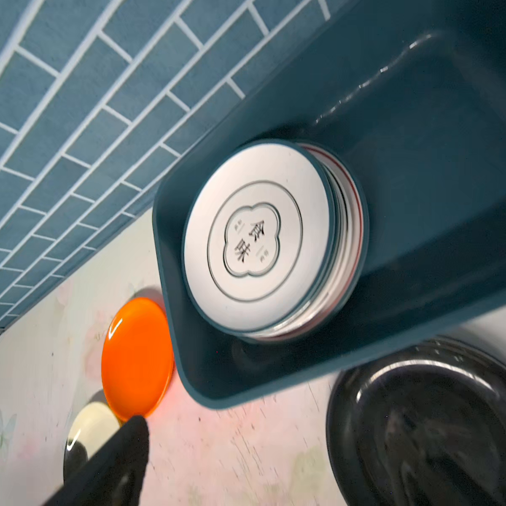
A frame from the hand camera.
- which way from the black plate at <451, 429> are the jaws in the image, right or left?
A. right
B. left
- B
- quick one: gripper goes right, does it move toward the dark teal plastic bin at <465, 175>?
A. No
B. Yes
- B
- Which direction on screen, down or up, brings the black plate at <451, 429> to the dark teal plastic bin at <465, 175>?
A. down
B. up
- B
